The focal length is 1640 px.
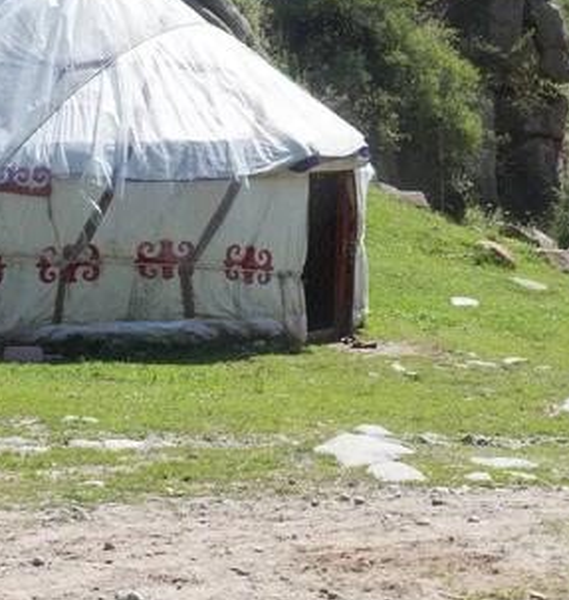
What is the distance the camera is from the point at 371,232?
2183 centimetres

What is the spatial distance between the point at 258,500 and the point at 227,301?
6805 mm

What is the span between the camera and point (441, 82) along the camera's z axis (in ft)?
99.3

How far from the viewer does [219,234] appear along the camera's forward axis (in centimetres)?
1481

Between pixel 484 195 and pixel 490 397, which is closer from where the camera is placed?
pixel 490 397

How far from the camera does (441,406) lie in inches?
492

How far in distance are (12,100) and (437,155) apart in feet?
54.2

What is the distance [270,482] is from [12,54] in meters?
7.51

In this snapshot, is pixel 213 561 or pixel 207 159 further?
pixel 207 159

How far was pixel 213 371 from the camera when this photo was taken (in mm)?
13542

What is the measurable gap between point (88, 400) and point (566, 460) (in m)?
3.28

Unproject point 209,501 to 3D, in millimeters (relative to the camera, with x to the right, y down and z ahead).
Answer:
(-375, 1002, 8185)

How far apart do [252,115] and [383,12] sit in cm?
1530

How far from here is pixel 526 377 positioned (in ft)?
47.9

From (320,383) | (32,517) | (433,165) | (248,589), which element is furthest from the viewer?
(433,165)

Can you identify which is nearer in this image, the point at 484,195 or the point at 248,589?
the point at 248,589

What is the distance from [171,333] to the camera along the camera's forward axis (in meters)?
14.6

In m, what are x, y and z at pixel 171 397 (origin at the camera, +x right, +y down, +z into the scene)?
(-0.82, 0.70, 11.90)

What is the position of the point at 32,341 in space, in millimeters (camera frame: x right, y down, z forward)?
(-2184, 363, 14172)

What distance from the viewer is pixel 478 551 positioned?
706 cm

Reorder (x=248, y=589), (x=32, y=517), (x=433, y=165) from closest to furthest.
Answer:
(x=248, y=589), (x=32, y=517), (x=433, y=165)

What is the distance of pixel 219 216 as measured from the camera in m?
14.7

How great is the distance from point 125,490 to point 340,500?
1088mm
